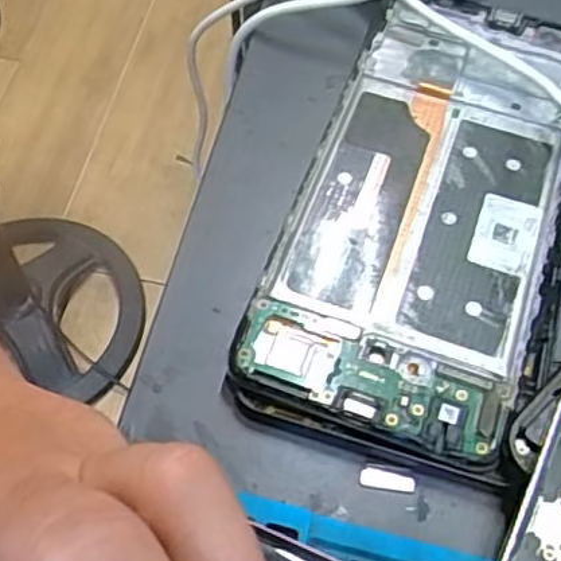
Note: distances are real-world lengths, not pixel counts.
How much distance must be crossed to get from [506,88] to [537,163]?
0.096 feet

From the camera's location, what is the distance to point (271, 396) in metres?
0.193

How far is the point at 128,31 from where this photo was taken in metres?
1.334

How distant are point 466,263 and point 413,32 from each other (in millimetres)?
87

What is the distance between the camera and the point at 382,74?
24.6 centimetres

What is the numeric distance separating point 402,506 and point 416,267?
0.063m

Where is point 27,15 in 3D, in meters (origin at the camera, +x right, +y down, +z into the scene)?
(-0.458, -0.481, 1.386)

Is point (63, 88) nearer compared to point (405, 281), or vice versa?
point (405, 281)

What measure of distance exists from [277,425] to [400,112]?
0.347 ft

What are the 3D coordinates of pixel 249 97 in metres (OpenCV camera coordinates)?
(-0.010, -0.060, 0.253)

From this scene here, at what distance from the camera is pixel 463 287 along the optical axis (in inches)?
8.32

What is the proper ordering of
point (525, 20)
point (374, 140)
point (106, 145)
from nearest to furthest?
1. point (374, 140)
2. point (525, 20)
3. point (106, 145)

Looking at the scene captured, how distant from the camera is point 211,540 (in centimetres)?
12.8

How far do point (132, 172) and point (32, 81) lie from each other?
272 millimetres

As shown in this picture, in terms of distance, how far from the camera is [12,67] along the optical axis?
129.7cm

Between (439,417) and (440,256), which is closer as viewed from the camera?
(439,417)

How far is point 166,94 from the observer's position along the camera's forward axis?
1.265 m

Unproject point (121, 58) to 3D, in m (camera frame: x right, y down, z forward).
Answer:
(-0.271, -0.379, 1.313)

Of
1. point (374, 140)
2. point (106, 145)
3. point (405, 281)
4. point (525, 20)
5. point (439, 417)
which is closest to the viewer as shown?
point (439, 417)

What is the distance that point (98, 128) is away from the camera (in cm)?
127.5

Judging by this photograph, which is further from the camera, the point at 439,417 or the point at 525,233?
the point at 525,233

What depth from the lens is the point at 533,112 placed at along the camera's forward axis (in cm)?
24.3

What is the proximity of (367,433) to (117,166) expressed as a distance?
3.579 feet
